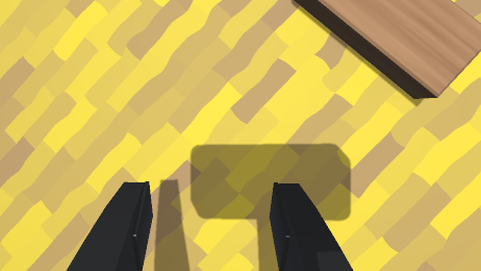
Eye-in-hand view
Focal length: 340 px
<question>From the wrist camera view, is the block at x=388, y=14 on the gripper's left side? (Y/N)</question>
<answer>N</answer>
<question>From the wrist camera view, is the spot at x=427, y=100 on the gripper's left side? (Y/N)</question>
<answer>N</answer>
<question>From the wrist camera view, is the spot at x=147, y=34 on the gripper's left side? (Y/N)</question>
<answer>Y</answer>
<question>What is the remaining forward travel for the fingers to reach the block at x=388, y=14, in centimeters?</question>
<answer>4.1 centimeters</answer>
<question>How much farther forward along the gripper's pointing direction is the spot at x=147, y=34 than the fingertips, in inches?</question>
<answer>2.8 inches</answer>
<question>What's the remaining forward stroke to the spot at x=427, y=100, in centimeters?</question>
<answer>4.1 centimeters</answer>
